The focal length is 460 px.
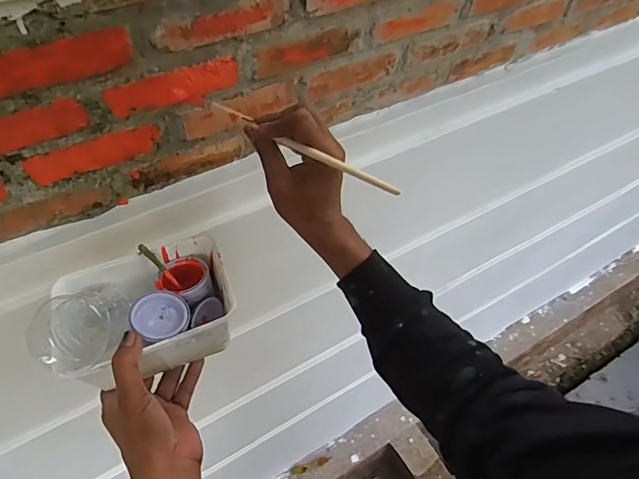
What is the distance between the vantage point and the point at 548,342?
6.481 feet

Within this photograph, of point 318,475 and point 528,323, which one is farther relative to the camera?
point 528,323

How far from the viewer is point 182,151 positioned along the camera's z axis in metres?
0.589

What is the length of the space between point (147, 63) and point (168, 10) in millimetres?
60

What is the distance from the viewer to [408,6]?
2.086 ft

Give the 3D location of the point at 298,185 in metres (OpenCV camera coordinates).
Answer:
(-0.021, -0.052, 0.450)

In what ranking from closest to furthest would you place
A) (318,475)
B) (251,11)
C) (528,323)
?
1. (251,11)
2. (318,475)
3. (528,323)

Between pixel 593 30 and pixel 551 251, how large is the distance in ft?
3.951

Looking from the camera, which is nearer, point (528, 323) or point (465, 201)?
point (528, 323)

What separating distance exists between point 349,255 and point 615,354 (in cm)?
212.5

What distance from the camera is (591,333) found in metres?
2.051

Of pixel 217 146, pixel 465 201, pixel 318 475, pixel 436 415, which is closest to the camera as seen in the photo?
pixel 436 415

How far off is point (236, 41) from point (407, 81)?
0.306m

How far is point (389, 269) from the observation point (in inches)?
19.15

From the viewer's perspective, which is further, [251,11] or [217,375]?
[217,375]

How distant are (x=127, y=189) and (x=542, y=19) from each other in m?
0.727

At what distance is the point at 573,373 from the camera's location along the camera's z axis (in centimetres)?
200.2

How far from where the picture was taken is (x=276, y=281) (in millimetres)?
995

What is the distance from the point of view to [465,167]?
6.794ft

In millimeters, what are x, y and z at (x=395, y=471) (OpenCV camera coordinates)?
(269, 834, 1673)

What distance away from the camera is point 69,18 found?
0.422 meters

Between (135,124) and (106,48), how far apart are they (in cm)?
9.7

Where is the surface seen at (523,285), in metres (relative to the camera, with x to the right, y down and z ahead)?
(0.833, 0.190, 1.950)
